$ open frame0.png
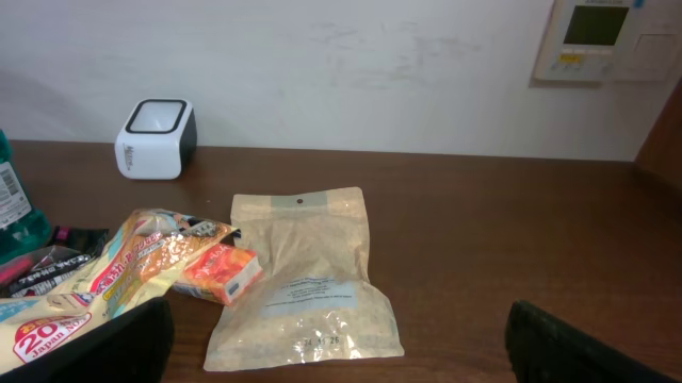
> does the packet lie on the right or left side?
left
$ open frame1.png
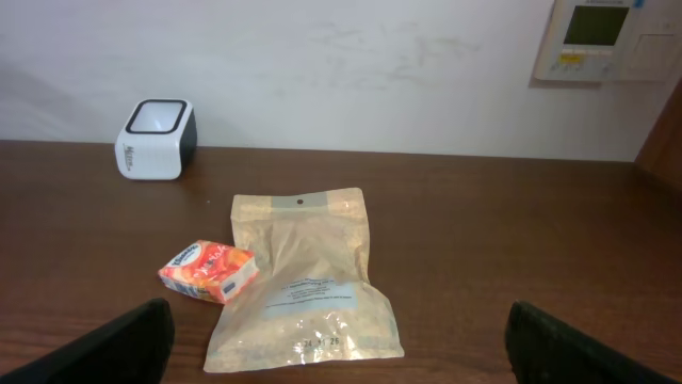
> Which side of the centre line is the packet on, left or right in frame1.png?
left
